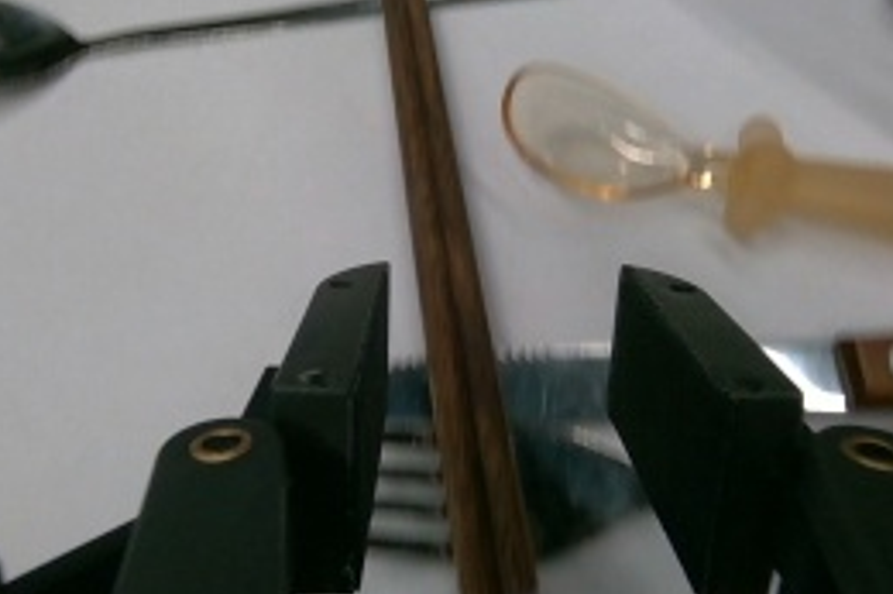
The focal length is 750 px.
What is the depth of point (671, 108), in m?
0.17
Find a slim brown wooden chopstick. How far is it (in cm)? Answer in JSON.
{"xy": [482, 478], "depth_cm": 13.5}
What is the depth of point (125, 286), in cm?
16.4
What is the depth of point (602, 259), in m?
0.15
